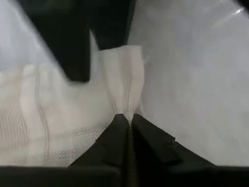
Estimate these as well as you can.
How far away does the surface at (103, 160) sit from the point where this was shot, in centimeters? 6.2 cm
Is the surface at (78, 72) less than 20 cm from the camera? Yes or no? yes
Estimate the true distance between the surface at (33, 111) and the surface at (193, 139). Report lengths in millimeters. 96 mm
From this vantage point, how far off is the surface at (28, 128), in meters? 0.124 m
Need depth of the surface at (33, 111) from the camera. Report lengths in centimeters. 12.7 cm
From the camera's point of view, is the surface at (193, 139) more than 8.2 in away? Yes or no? no
